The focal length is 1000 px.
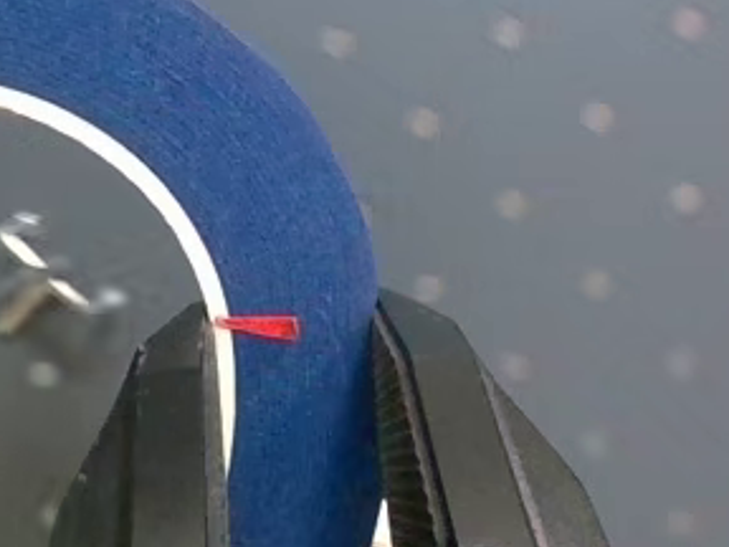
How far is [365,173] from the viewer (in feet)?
0.81

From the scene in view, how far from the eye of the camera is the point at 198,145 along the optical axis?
0.11 m

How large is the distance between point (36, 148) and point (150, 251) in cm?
3.9

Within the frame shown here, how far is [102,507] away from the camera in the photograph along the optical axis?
9.0 centimetres

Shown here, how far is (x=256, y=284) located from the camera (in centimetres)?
11.6

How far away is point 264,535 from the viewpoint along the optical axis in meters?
0.12

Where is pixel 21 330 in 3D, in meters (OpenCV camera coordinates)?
(-0.092, 0.015, 0.259)

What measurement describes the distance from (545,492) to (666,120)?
17.2 centimetres

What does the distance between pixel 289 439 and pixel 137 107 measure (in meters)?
0.04

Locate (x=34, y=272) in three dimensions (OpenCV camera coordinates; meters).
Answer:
(-0.087, 0.000, 0.255)

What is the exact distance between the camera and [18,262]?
0.25 metres

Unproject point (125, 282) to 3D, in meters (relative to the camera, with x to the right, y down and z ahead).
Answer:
(-0.062, 0.002, 0.254)

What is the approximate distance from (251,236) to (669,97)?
158mm

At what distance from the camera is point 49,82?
108 millimetres

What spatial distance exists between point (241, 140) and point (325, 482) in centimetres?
4.2

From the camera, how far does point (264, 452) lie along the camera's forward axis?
4.64 inches

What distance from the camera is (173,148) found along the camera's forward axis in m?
0.11

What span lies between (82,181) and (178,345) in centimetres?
15.1
